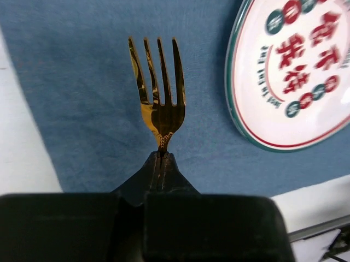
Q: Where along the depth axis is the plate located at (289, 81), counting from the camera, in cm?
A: 21.0 cm
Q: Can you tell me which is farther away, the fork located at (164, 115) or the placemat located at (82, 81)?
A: the placemat
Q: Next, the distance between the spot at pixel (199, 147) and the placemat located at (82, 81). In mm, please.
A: 124 mm
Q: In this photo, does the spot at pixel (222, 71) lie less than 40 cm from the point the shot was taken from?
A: yes
